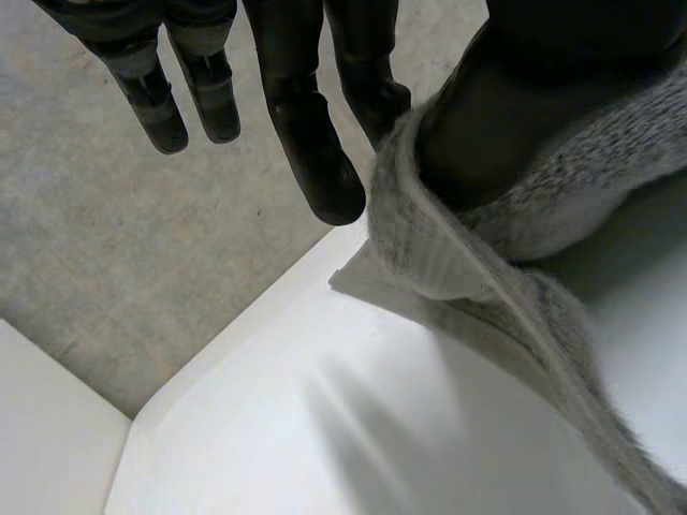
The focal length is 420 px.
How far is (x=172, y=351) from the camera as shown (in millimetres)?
657

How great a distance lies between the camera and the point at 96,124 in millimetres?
584

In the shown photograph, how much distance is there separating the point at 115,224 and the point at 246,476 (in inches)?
17.45

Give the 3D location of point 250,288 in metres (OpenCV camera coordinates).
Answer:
(-0.152, 0.044, 0.681)

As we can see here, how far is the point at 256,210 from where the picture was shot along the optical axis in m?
0.669

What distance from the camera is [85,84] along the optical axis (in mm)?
574

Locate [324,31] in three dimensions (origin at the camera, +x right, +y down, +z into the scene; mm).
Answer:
(-32, -365, 666)

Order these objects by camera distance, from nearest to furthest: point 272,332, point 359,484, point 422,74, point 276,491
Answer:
point 359,484, point 276,491, point 272,332, point 422,74

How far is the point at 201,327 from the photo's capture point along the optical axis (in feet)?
2.185

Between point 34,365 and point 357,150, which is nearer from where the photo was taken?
point 34,365

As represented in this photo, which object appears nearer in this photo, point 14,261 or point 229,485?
point 229,485

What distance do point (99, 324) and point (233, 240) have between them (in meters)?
0.231

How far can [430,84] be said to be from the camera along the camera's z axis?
73.7 cm

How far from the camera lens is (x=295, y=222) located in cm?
69.2

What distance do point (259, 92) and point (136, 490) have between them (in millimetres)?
548

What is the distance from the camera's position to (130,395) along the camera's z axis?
644 millimetres

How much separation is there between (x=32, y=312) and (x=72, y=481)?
10.45 inches

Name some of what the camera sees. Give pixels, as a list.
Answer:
- towel (451, 247)
